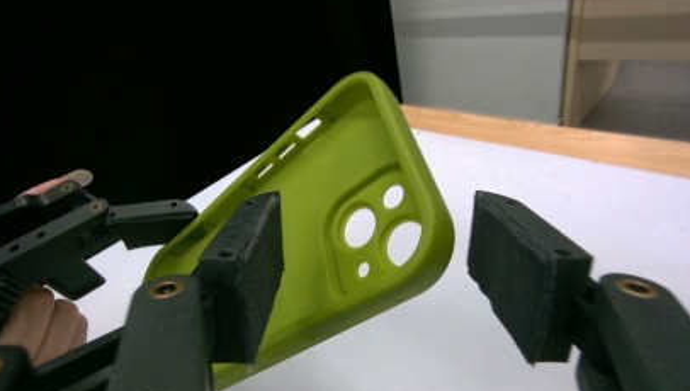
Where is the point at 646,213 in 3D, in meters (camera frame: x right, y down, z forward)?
(0.246, 0.015, 0.297)

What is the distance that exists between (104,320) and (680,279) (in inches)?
18.39

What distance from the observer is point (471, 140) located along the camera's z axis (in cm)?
44.9

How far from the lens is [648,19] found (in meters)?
1.071

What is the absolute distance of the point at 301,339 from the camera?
4.21 inches

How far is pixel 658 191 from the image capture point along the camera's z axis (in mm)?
312

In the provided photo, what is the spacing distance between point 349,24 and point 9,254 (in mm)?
1444

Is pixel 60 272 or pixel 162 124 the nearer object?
pixel 60 272

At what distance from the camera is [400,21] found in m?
1.608

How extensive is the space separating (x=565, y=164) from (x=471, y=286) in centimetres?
18.4

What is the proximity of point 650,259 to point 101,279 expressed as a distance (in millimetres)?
355

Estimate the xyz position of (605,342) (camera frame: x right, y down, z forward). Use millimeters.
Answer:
(43, 24, 60)

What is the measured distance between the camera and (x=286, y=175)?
0.153 meters

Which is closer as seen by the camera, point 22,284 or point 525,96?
point 22,284

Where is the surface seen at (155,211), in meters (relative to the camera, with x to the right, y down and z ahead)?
(-0.089, 0.008, 0.173)

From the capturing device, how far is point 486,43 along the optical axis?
1402 millimetres

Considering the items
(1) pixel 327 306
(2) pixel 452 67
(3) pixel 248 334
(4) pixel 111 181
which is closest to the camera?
(3) pixel 248 334

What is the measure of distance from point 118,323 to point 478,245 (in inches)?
14.14

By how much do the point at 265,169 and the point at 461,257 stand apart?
0.209 meters

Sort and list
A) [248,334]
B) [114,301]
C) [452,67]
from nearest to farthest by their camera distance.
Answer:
[248,334]
[114,301]
[452,67]

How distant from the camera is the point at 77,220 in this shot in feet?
0.540

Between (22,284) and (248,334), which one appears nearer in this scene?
(248,334)

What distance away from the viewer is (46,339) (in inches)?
6.92
